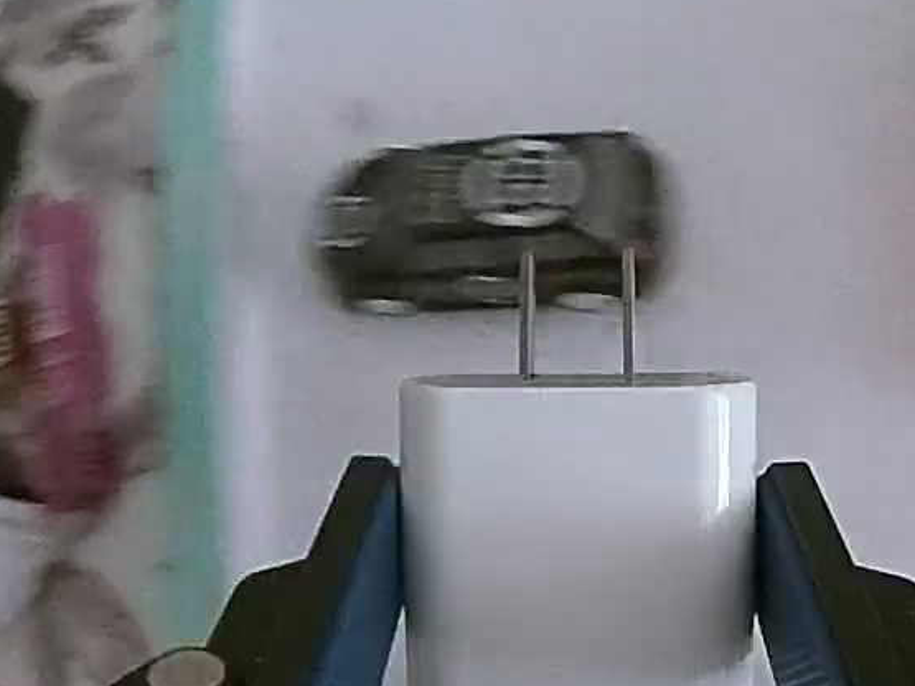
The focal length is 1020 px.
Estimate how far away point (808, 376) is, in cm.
18.7
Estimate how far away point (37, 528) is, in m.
0.215
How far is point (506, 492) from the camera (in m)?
0.105
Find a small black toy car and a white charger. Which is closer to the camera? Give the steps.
Small black toy car: pixel (493, 220), depth ≈ 18.5 cm
White charger: pixel (576, 541), depth ≈ 10.4 cm
Comparison: 10.4 < 18.5
Closer: white charger
